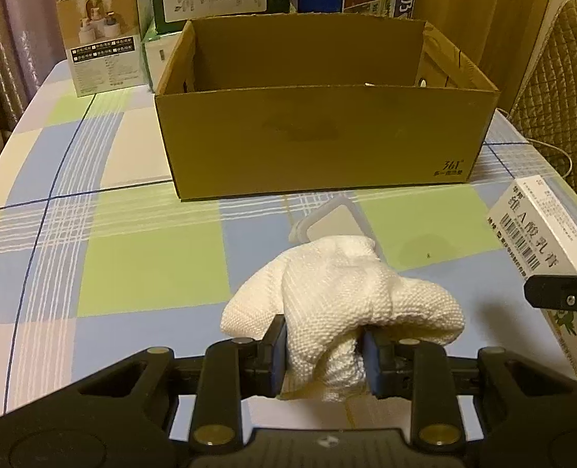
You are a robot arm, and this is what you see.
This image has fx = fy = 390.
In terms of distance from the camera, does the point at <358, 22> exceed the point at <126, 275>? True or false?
True
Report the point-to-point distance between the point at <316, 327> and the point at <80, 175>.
41.9 cm
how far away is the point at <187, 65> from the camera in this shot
41.0 cm
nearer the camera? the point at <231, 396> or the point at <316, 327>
The point at <231, 396>
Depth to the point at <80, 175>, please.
43.2 cm
